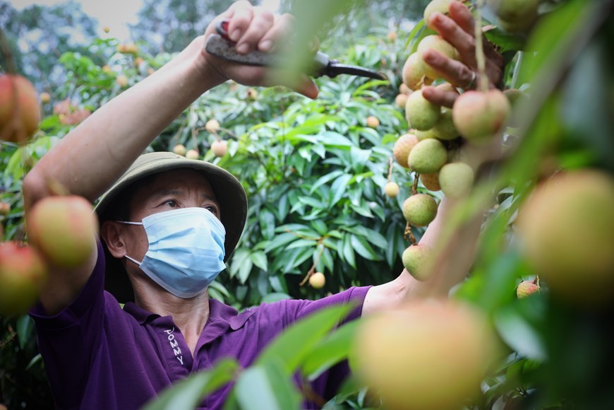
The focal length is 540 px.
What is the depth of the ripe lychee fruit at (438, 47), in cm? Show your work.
Endpoints: (428, 35), (459, 60)
Real size ≈ 4.8 cm
Apparent size = sqrt((459 - 428)^2 + (60 - 35)^2) = 40 px
Distance from the camera = focal length * real size / apparent size = 540 * 4.8 / 40 = 64.8 cm
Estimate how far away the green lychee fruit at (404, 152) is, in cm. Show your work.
Endpoints: (413, 134), (400, 166)
Real size ≈ 5.0 cm
Apparent size = sqrt((413 - 400)^2 + (166 - 134)^2) = 35 px
Distance from the camera = focal length * real size / apparent size = 540 * 5.0 / 35 = 77.1 cm
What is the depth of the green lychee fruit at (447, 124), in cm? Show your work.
Endpoints: (444, 108), (444, 140)
Real size ≈ 4.0 cm
Apparent size = 140 - 108 = 32 px
Distance from the camera = focal length * real size / apparent size = 540 * 4.0 / 32 = 67.5 cm
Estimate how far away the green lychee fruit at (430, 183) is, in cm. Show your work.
Endpoints: (420, 181), (438, 181)
Real size ≈ 2.6 cm
Apparent size = 438 - 420 = 18 px
Distance from the camera = focal length * real size / apparent size = 540 * 2.6 / 18 = 78.0 cm
